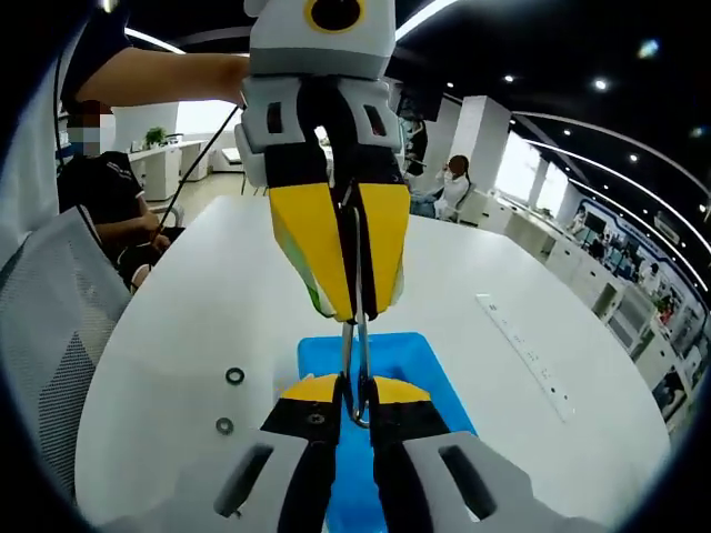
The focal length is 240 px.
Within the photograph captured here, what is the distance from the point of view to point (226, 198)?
588mm

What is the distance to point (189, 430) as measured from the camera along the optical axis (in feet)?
0.407

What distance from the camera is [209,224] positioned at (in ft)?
1.413

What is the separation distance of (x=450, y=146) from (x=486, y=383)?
4700 millimetres

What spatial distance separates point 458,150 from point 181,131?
5.135 meters

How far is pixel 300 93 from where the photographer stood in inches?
3.69

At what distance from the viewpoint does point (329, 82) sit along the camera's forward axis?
0.326ft

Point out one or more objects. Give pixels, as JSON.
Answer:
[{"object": "thin metal tweezers", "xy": [362, 353]}, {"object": "person", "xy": [100, 189]}]

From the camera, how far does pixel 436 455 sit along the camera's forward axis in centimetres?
4.6

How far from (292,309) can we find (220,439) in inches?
7.25

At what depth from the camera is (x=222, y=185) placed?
116.81 inches

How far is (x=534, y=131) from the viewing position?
3.095 meters

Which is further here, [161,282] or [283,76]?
[161,282]

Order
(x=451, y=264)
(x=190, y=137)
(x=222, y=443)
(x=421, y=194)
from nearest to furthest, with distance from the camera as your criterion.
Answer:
(x=222, y=443) → (x=451, y=264) → (x=421, y=194) → (x=190, y=137)

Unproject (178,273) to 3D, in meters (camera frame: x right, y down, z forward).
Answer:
(-0.276, 0.003, 0.282)

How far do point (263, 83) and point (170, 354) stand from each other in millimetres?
256

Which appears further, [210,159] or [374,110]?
[210,159]

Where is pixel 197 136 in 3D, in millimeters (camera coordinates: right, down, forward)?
(-2917, -2454, 2959)
